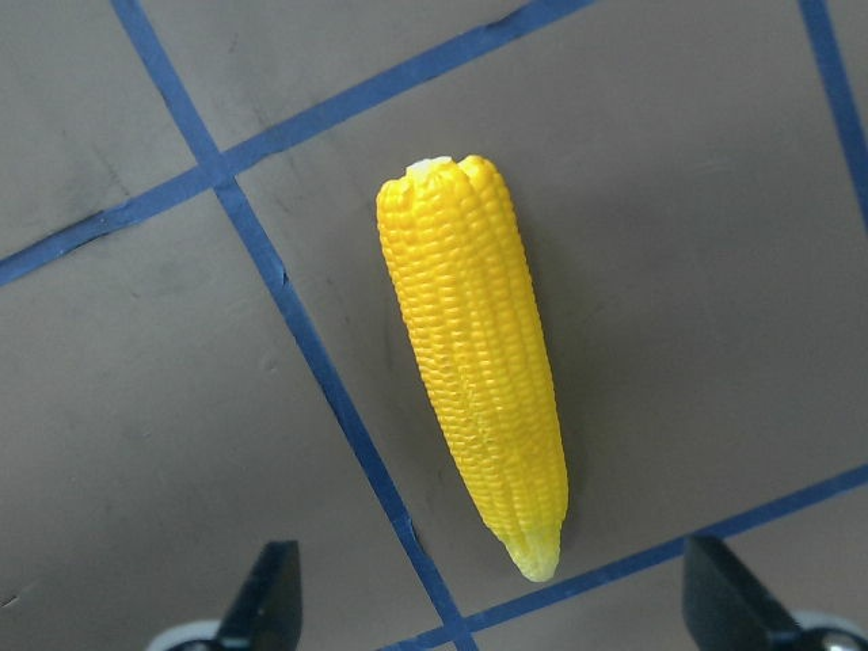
Operator: Grasp planning: width of the corn in centimetres? Reply in plain English.
Robot: Around 4.8 cm, I'd say.
